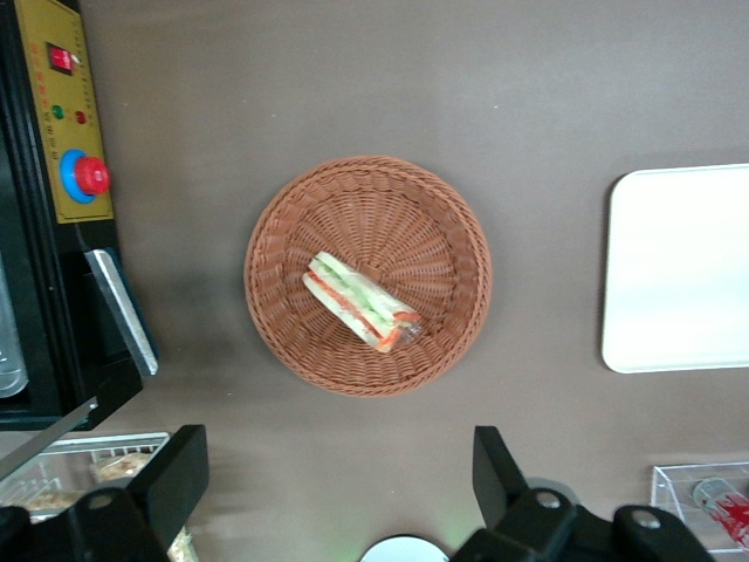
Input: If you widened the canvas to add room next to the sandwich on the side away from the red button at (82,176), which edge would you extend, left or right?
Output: right
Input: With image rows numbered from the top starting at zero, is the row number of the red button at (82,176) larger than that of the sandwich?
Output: no
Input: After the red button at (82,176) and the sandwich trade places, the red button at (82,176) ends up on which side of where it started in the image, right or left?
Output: right
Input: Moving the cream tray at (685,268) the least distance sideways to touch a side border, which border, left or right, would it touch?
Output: right
